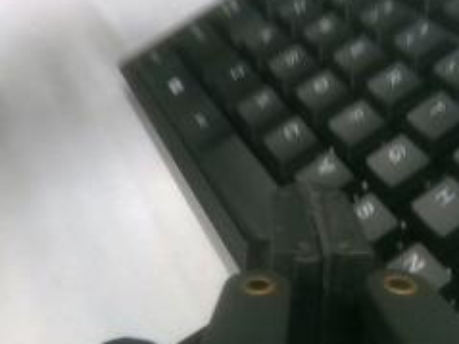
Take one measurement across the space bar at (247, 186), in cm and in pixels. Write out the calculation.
Real size ≈ 1.7 cm
Edge pixels: (223, 202), (268, 173)
Apparent size = √((268 - 223)² + (202 - 173)²) = 54 px
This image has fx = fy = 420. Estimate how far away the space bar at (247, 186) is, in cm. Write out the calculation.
Depth = focal length × real size / apparent size = 420 × 1.7 / 54 = 13.2 cm
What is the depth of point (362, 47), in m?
0.147
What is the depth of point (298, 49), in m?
0.155
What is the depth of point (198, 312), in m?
0.132
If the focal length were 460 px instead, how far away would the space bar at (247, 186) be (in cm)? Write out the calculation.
Depth = focal length × real size / apparent size = 460 × 1.7 / 54 = 14.5 cm
